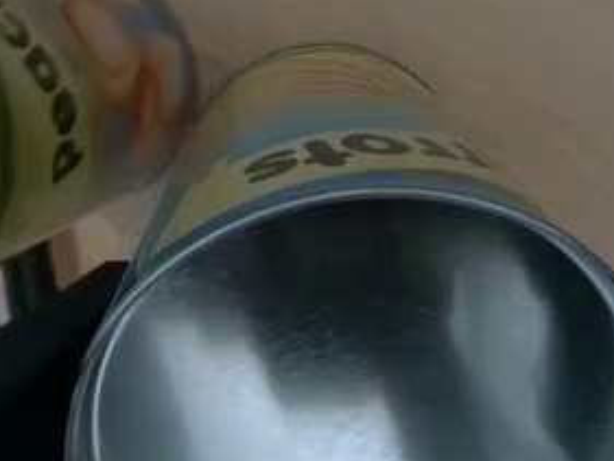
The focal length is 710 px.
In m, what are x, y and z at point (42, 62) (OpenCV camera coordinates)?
(-0.044, -0.028, 0.114)

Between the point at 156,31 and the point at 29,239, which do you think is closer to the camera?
the point at 29,239

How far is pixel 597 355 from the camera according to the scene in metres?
0.083

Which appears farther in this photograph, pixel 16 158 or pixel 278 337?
pixel 16 158

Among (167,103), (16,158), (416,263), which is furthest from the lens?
(167,103)

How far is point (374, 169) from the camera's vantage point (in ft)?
0.240

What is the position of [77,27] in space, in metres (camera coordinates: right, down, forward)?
(-0.043, -0.038, 0.129)

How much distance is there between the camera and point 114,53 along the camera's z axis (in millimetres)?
139

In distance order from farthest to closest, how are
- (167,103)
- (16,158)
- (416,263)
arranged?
(167,103)
(16,158)
(416,263)

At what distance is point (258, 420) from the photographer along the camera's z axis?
0.270ft

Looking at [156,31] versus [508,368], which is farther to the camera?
[156,31]

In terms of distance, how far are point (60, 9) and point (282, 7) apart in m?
0.067

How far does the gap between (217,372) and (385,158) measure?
0.031 meters

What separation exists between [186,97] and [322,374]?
0.358 ft

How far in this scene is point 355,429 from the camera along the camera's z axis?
8.3 centimetres

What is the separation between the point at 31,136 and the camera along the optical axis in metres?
0.110

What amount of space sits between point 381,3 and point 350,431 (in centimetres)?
12.2

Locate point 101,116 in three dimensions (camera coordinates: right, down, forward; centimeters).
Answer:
(-3.9, -2.1, 13.1)

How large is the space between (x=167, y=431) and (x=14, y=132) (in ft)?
0.174

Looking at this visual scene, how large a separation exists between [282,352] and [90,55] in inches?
3.02

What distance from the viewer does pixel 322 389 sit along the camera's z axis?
8.2 cm

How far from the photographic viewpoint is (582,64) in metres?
0.170

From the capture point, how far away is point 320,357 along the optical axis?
8.2cm
